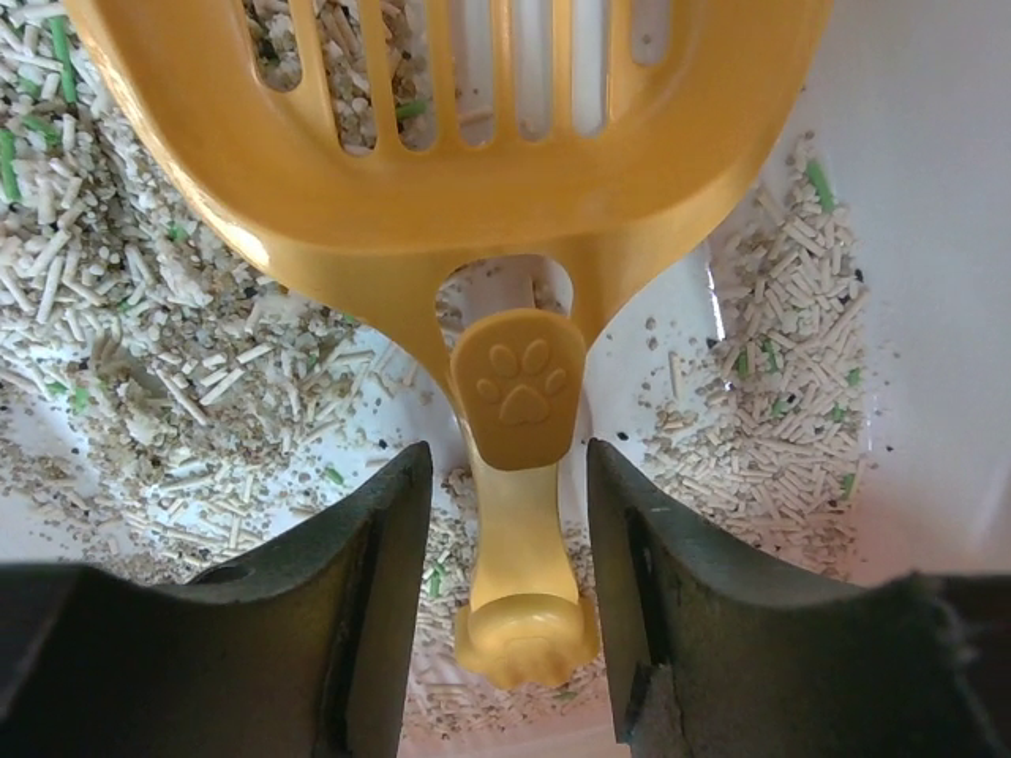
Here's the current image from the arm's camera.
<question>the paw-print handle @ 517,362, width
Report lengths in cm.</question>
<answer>2.0 cm.</answer>
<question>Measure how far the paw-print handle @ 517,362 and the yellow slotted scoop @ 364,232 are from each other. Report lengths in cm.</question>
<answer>3.3 cm.</answer>
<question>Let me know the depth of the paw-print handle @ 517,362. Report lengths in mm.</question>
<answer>93 mm.</answer>
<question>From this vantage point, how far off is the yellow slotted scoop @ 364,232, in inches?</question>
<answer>3.9 in.</answer>
